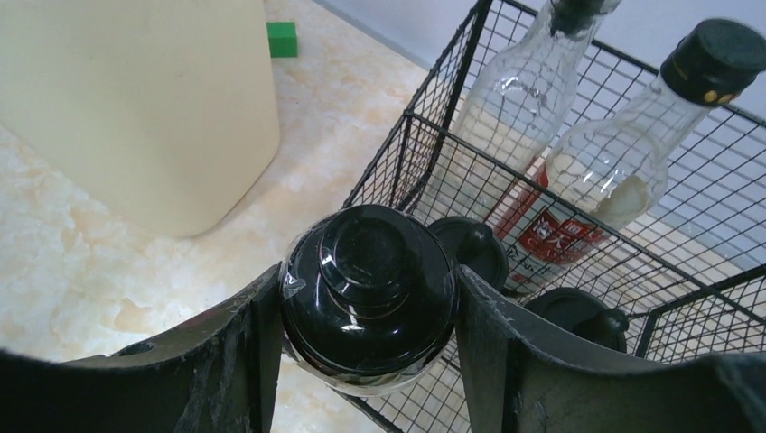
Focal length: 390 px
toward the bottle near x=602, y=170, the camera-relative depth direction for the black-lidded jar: farther
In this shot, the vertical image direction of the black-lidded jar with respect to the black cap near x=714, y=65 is down.
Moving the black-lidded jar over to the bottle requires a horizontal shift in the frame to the right.
